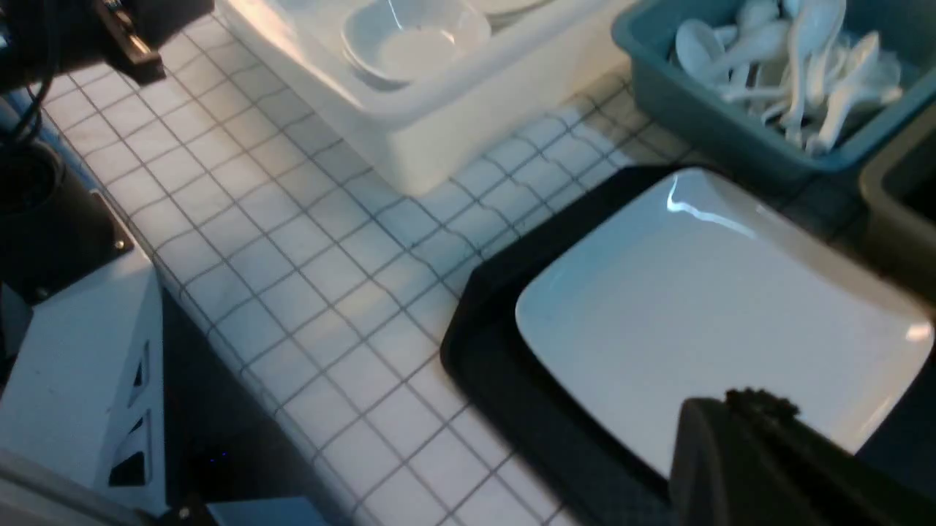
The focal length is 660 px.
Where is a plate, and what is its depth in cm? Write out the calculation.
Pixel: (697, 304)
Opposite edges: (591, 233), (859, 446)
Size in pixels = sqrt((859 - 591)**2 + (446 - 233)**2) = 342 px
True size ~ 24.8 cm
Depth = focal length * true size / size in pixels = 660 * 24.8 / 342 = 47.9 cm
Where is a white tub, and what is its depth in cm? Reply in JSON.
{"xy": [424, 126], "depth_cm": 49.9}
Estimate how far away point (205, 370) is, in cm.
54.2
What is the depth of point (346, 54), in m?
0.617
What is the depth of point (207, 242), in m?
0.564
